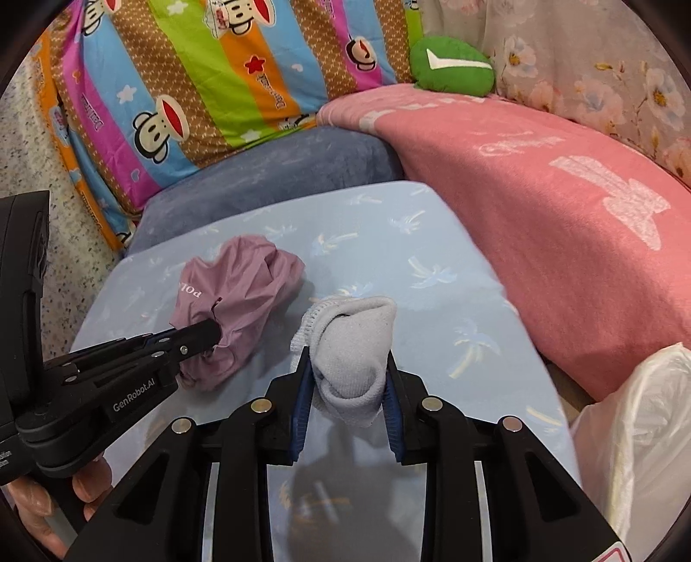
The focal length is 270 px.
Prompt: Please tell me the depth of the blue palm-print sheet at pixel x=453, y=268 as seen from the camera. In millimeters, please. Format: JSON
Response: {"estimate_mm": 238}

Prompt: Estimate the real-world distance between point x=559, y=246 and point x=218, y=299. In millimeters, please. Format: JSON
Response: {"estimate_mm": 370}

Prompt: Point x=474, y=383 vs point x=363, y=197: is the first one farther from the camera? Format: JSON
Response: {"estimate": false}

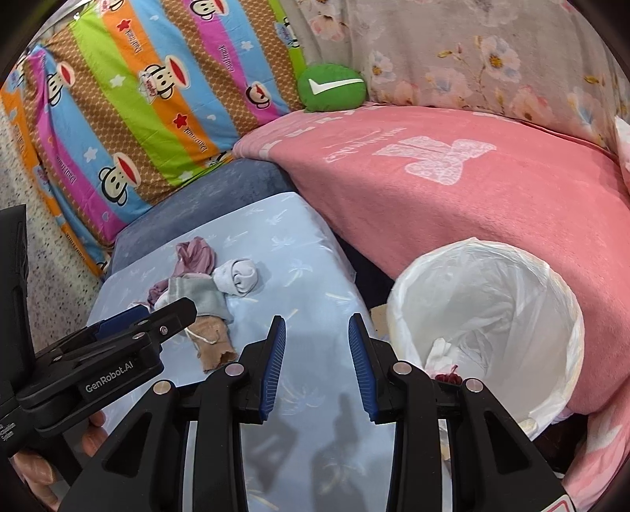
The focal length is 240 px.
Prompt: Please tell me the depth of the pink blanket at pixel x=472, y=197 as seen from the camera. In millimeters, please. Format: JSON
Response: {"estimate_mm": 303}

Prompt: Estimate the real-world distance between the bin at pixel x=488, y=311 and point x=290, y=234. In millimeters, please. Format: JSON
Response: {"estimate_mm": 359}

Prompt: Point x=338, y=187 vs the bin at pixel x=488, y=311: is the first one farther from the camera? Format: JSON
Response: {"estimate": true}

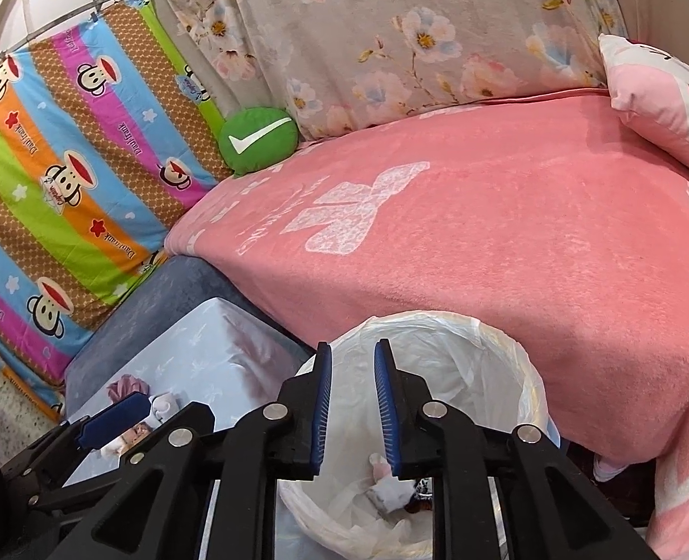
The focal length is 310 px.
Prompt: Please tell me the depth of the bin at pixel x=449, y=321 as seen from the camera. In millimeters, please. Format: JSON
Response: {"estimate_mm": 291}

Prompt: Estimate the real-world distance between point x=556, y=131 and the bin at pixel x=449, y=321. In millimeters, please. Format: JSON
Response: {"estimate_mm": 427}

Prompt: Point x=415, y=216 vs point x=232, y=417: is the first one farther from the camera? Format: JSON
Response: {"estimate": true}

